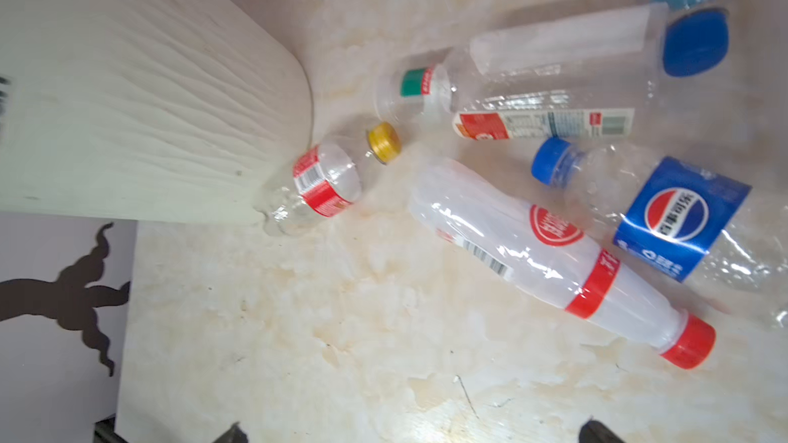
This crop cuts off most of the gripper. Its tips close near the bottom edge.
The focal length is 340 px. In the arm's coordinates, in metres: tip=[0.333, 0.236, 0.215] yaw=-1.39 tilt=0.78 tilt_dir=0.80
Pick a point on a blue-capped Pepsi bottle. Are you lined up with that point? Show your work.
Blue-capped Pepsi bottle: at (743, 242)
Going straight down, the gripper lands at: (535, 351)
Offset right in the picture ≈ 0.111 m
Offset up in the picture ≈ 0.063 m
Picture right, in the arm's axes = (cos(yaw), sin(yaw)) = (cos(-1.39), sin(-1.39)) = (0.180, -0.984)
Picture up, in the arm's axes = (-sin(yaw), cos(yaw)) = (0.984, 0.180)
Move = offset right · picture right + offset up · picture up = 0.111 · (0.180, -0.984) + 0.063 · (0.984, 0.180) = (0.082, -0.098) m
Target = tip + move = (0.333, 0.236) + (0.082, -0.098) = (0.415, 0.138) m
Distance to move = √(0.082² + (-0.098)²) = 0.128 m
Lined up (within 0.02 m)? 0.128 ≥ 0.02, so no
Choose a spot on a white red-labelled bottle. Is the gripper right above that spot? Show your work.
White red-labelled bottle: at (528, 244)
Going straight down, the gripper lands at: (535, 351)
Offset right in the picture ≈ 0.010 m (measured parallel to the ground, though from here the point appears left of the landing spot)
Offset up in the picture ≈ 0.070 m
Picture right, in the arm's axes = (cos(yaw), sin(yaw)) = (cos(-1.39), sin(-1.39)) = (0.180, -0.984)
Picture up, in the arm's axes = (-sin(yaw), cos(yaw)) = (0.984, 0.180)
Move = offset right · picture right + offset up · picture up = 0.010 · (0.180, -0.984) + 0.070 · (0.984, 0.180) = (0.071, 0.003) m
Target = tip + move = (0.333, 0.236) + (0.071, 0.003) = (0.404, 0.239) m
Distance to move = √(0.071² + 0.003²) = 0.071 m
Lined up (within 0.02 m)? 0.071 ≥ 0.02, so no
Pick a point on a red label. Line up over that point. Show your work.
Red label: at (555, 232)
Going straight down, the gripper lands at: (535, 351)
Offset right in the picture ≈ 0.025 m
Offset up in the picture ≈ 0.078 m
Picture right, in the arm's axes = (cos(yaw), sin(yaw)) = (cos(-1.39), sin(-1.39)) = (0.180, -0.984)
Picture up, in the arm's axes = (-sin(yaw), cos(yaw)) = (0.984, 0.180)
Move = offset right · picture right + offset up · picture up = 0.025 · (0.180, -0.984) + 0.078 · (0.984, 0.180) = (0.081, -0.011) m
Target = tip + move = (0.333, 0.236) + (0.081, -0.011) = (0.414, 0.225) m
Distance to move = √(0.081² + (-0.011)²) = 0.082 m
Lined up before moving (within 0.02 m)? 0.082 ≥ 0.02, so no
